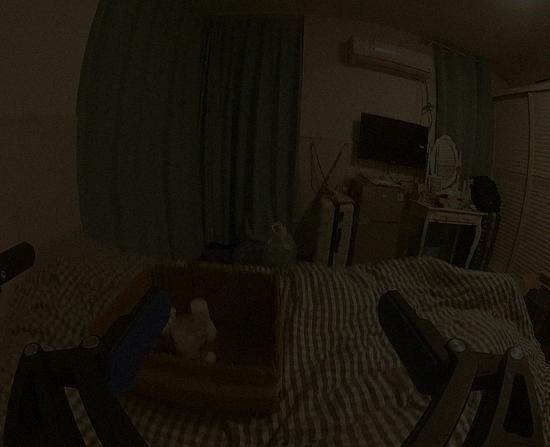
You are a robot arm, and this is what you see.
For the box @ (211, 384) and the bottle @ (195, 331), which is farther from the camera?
The bottle

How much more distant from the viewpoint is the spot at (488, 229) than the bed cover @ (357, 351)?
About 1.42 m

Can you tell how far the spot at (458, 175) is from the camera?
About 2.06 m

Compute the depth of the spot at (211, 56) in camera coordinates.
About 2.03 m

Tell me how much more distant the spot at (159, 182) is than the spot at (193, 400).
About 1.27 m

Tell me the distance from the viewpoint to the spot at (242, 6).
About 1.72 m

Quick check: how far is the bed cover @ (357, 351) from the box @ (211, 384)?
About 0.30 m

